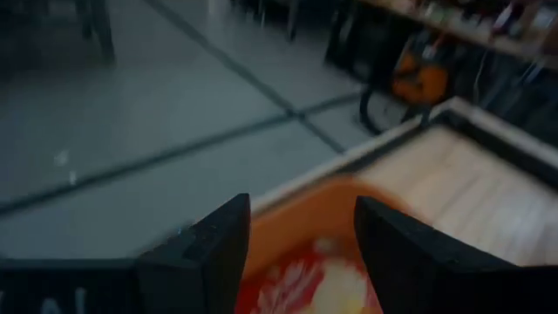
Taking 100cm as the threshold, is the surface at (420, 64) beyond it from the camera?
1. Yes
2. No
1.
